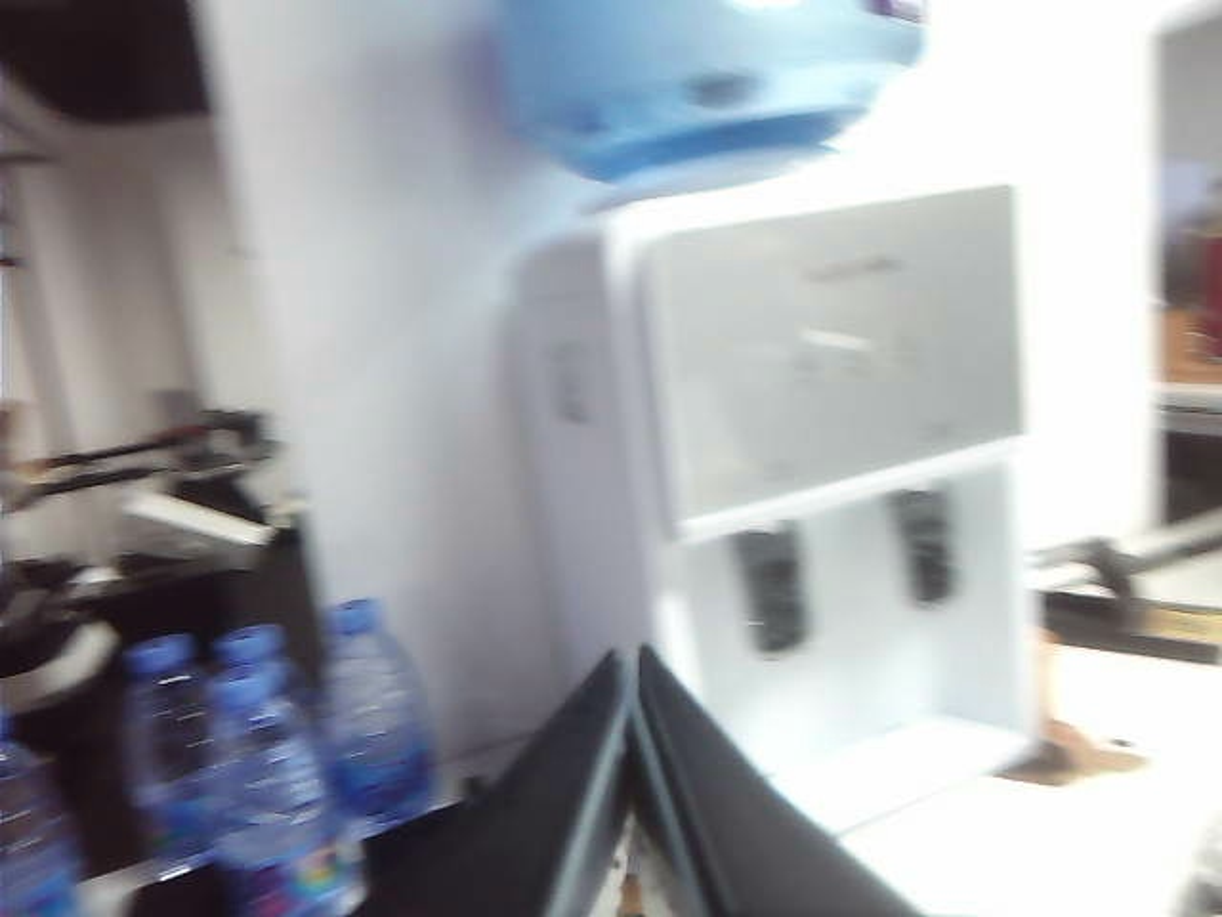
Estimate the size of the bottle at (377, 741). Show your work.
Actual span ≈ 16.5 cm
Edges: (353, 603), (393, 826)
Span in the image = √((393 − 353)² + (826 − 603)²) = 227 px
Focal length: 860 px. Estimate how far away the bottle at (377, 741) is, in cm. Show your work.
Distance = focal length × actual span / span in the image = 860 × 16.5 / 227 = 62.5 cm
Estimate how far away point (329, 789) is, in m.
0.557
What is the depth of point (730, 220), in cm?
43.4
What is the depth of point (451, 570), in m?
0.709
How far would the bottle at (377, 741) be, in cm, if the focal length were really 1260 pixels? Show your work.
Distance = focal length × actual span / span in the image = 1260 × 16.5 / 227 = 91.6 cm
